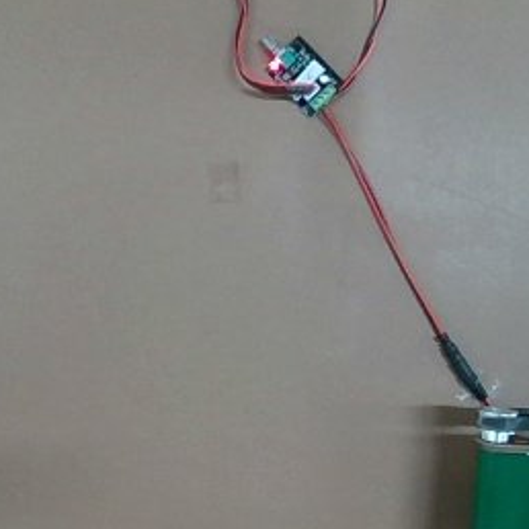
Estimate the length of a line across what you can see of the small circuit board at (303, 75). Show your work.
Actual size ≈ 6.3 cm
Endpoints: (270, 38), (328, 102)
Size in the image = √((328 − 270)² + (102 − 38)²) = 86 px
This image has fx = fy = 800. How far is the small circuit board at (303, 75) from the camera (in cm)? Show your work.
Distance = focal length × actual size ÷ size in the image = 800 × 6.3 ÷ 86 = 58.6 cm
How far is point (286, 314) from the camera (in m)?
0.599
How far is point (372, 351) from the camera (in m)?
0.604
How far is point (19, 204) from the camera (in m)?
0.584
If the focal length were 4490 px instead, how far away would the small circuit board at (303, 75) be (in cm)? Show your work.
Distance = focal length × actual size ÷ size in the image = 4490 × 6.3 ÷ 86 = 328.9 cm
